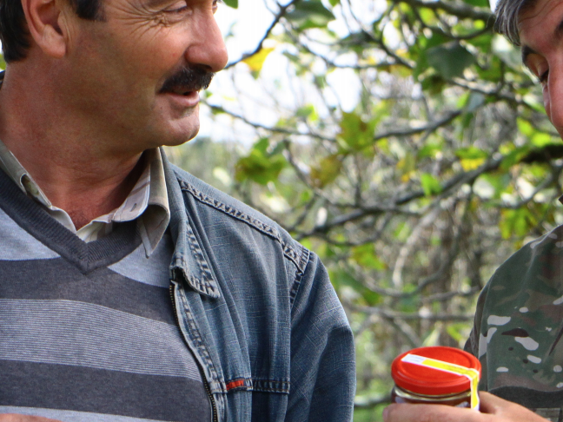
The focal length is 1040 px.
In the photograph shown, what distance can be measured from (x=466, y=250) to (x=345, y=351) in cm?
291

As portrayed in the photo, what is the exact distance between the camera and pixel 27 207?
2152 mm

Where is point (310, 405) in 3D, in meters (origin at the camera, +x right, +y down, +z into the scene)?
(0.07, 0.43, 2.32)

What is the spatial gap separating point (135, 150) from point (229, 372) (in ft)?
1.68

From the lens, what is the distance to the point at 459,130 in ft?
17.4

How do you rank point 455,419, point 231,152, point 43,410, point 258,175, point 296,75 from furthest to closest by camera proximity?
1. point 231,152
2. point 296,75
3. point 258,175
4. point 43,410
5. point 455,419

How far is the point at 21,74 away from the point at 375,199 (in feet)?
11.6

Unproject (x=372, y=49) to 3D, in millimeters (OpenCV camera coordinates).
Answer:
(420, -748, 4779)

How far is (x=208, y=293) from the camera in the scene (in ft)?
7.30

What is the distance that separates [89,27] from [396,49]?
116 inches

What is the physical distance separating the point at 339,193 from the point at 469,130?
122 cm

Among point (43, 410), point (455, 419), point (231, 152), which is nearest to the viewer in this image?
point (455, 419)

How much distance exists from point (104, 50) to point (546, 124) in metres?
2.69

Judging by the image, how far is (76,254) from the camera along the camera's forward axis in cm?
211

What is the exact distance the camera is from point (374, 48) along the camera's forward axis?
439 centimetres

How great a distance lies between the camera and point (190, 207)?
2.38 metres

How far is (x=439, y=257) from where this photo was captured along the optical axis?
6779 millimetres

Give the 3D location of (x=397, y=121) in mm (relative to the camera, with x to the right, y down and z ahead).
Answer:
(663, -508, 5896)

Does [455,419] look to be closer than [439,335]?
Yes

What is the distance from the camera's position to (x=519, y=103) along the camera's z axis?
12.5 ft

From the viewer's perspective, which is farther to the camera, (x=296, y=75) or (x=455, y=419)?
(x=296, y=75)

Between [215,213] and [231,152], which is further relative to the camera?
[231,152]

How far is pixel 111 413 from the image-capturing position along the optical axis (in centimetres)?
202
